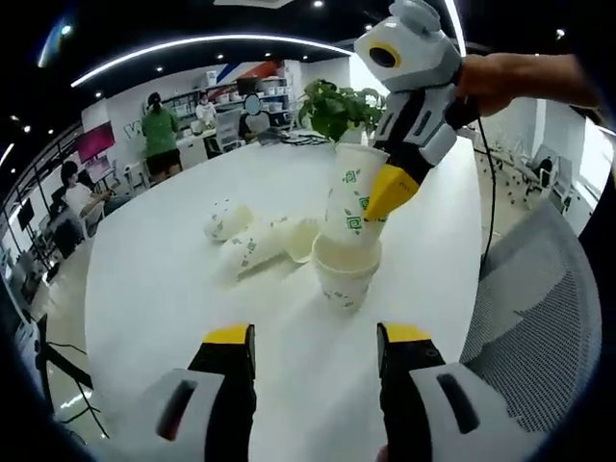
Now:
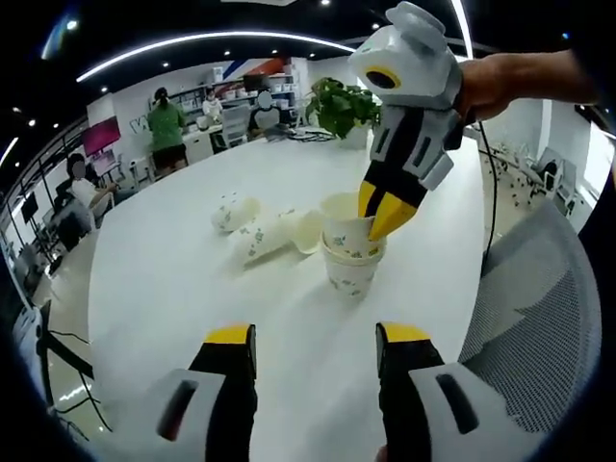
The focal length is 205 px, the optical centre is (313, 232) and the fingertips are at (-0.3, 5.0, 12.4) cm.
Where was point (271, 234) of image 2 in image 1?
[264, 243]
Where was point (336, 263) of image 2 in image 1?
[329, 276]
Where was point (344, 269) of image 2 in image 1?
[337, 281]
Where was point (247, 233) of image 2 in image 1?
[240, 243]
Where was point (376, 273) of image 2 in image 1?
[371, 285]
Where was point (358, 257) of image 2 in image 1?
[352, 269]
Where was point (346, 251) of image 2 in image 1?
[339, 262]
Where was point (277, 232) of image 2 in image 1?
[270, 241]
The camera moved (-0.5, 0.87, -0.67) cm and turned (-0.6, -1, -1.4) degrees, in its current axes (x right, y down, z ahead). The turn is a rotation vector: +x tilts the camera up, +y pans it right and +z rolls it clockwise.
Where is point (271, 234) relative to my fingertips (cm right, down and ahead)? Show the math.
Same point in image 1: (264, 243)
Lens distortion: small
Corrected for the turn = (264, 243) rotated by (0.6, 1, 1.4) degrees = (268, 240)
Disparity in y = 240 - 234 = 6 px, too small to triangulate
Depth by eye: about 30.7 cm
Right of the camera = (x - centre x) * depth / focal length = (271 - 313) * 30.7 / 205 = -6.3 cm
Down from the camera = (y - centre y) * depth / focal length = (234 - 232) * 30.7 / 205 = 0.3 cm
From the fingertips = (right, down, depth) - fingertips = (-6.3, 0.3, 30.7) - (-0.3, 5.0, 12.4) = (-6.0, -4.7, 18.3) cm
Would the fingertips close on that exact spot? no
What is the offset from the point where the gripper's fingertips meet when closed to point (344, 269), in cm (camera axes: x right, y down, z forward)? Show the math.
Same point in image 1: (337, 281)
Lens distortion: small
Corrected for the turn = (337, 281) rotated by (0.6, 1, 1.4) degrees = (339, 279)
Disparity in y = 279 - 269 = 10 px
Pixels from centre = 279 - 232 = 47 px
Depth = (focal length * move down - pixels from centre * move ahead) / disparity = (205 * 0.87 - 47 * (-0.67)) / 10 = (178.35 - (-31.49)) / 10 = 209.84 / 10 = 21.0 cm
Right of the camera = (x - centre x) * depth / focal length = (344 - 313) * 21.0 / 205 = 3.2 cm
Down from the camera = (y - centre y) * depth / focal length = (269 - 232) * 21.0 / 205 = 3.8 cm
From the fingertips = (right, down, depth) - fingertips = (3.2, 3.8, 21.0) - (-0.3, 5.0, 12.4) = (3.5, -1.2, 8.6) cm
Would the fingertips close on that exact spot? no
